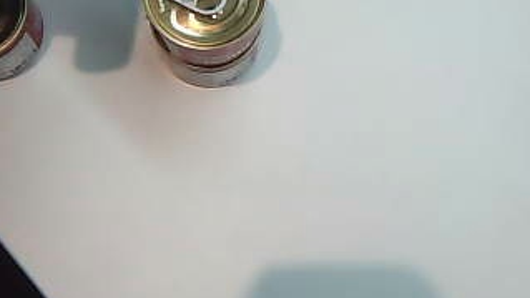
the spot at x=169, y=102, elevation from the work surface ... 0.00 m
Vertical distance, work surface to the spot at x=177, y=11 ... 0.10 m
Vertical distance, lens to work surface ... 0.38 m
